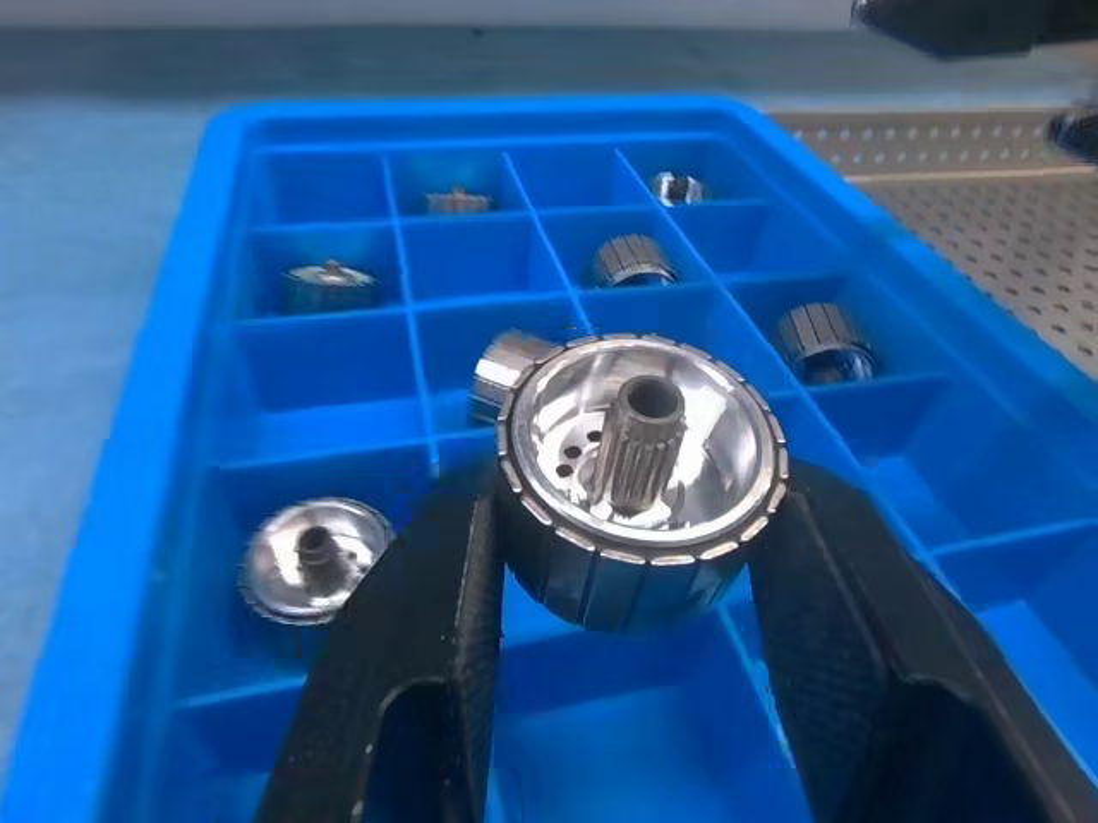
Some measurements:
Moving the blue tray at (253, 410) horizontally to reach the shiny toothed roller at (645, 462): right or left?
right

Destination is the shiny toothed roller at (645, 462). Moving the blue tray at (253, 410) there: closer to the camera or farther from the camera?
closer

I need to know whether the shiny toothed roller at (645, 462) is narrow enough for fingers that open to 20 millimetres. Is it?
no

